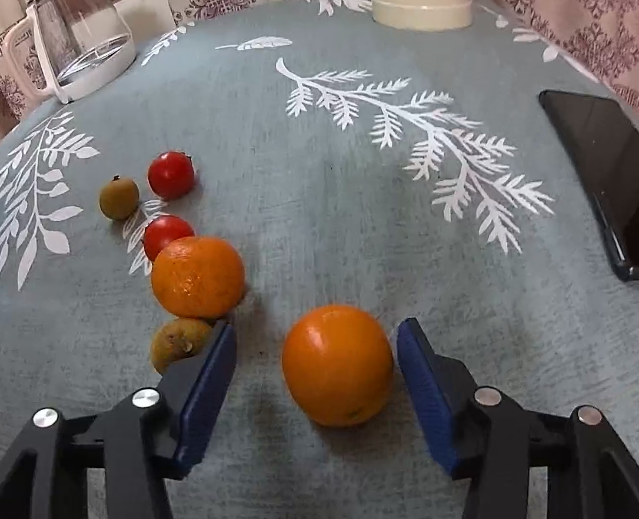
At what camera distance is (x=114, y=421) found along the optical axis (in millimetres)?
65

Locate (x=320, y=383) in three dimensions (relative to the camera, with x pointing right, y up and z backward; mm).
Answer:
(0, -37, -102)

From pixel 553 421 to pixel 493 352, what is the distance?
5.5 centimetres

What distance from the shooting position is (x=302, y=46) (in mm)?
323

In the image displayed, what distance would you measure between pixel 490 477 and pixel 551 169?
18.5cm

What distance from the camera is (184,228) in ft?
0.562

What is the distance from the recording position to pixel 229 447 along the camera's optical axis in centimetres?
11.5

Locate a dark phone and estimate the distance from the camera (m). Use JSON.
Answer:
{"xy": [620, 185], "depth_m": 0.150}

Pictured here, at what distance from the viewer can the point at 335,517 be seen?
9.6cm

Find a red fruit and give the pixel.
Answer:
(166, 235)

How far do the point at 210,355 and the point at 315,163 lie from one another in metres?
0.141

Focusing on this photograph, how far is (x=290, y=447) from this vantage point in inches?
4.45

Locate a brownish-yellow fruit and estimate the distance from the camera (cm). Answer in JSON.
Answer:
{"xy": [179, 343], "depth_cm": 12.5}

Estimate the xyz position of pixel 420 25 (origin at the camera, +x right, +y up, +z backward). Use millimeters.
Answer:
(112, 252, -323)

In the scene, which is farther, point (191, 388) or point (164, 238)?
point (164, 238)

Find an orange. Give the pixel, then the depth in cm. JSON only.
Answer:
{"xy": [338, 365], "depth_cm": 10.4}

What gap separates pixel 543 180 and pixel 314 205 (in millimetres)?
129

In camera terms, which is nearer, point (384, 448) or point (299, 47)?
point (384, 448)

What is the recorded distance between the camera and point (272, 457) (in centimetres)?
11.1

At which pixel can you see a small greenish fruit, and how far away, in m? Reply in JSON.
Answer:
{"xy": [118, 197], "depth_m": 0.199}

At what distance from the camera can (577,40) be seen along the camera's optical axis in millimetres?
504

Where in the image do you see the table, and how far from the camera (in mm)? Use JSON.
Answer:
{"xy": [332, 199], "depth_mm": 187}

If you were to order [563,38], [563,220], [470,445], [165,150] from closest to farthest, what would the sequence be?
1. [470,445]
2. [563,220]
3. [165,150]
4. [563,38]
